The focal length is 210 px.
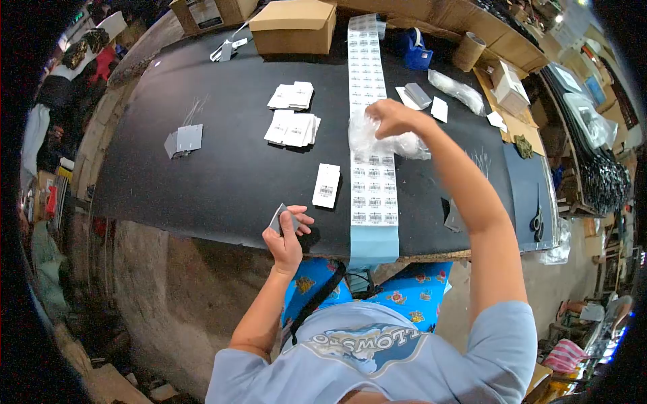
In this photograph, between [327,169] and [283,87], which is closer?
[327,169]

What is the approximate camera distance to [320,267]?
1.516 ft

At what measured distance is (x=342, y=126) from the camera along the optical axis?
44.9 cm

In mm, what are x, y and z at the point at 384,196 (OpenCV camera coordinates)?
(101, -7, 413)

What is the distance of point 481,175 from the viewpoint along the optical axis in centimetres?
24.4

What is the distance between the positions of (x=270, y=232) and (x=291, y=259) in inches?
2.29

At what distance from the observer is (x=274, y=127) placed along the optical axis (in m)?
0.42

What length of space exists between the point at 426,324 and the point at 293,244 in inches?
15.18

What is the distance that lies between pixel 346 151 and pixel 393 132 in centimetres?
12.7

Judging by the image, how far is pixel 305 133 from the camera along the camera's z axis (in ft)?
1.38

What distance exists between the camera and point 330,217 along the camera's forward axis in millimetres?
398

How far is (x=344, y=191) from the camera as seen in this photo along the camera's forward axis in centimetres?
41.4

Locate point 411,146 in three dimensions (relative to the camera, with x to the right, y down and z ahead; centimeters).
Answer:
(16.2, -11.4, 41.1)

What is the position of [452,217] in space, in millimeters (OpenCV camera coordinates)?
(259, 40, 403)

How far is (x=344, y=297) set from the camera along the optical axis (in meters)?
0.44

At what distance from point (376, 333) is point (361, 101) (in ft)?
1.63

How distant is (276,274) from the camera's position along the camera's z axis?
0.34 m

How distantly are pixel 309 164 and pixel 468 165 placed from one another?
0.30m

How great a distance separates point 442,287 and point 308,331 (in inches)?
14.65
